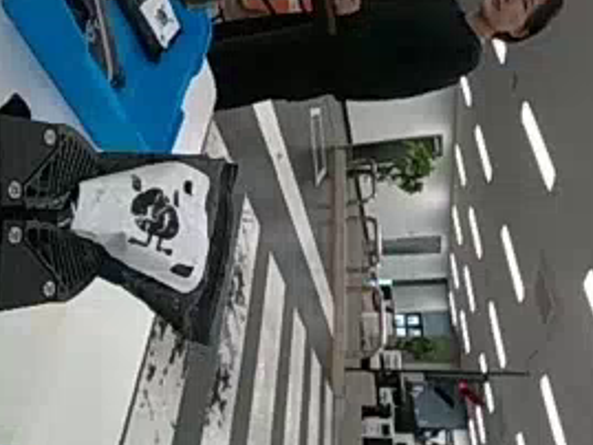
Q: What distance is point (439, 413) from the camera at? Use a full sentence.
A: The distance from the camera to point (439, 413) is 9.96 m.
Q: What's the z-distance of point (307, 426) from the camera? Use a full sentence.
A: The camera is separated from point (307, 426) by 4.85 m.
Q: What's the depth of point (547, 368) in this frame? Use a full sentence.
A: In camera coordinates, point (547, 368) has a depth of 6.18 m.
